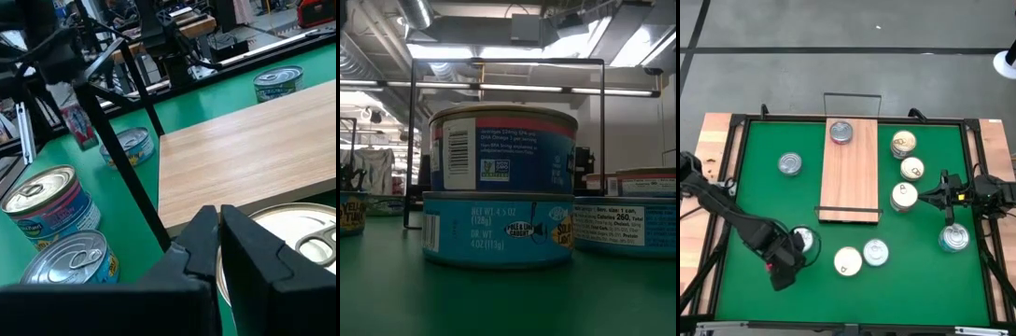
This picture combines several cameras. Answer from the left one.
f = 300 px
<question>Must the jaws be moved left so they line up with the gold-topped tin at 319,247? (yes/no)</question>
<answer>no</answer>
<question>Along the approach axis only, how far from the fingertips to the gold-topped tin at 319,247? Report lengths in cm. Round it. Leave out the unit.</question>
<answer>4</answer>
